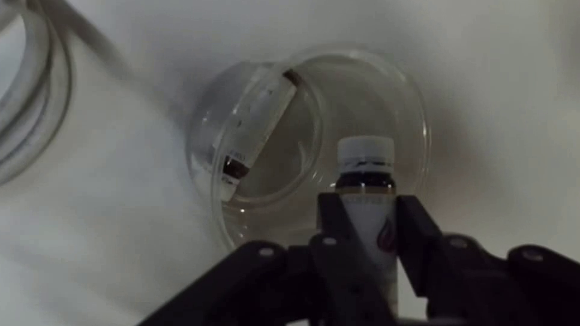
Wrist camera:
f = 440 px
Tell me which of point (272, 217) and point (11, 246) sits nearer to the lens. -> Point (11, 246) is in front.
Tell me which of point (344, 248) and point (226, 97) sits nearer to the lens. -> Point (344, 248) is in front.
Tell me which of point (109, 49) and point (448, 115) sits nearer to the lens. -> Point (109, 49) is in front.
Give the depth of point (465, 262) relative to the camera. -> The depth is 117 millimetres.
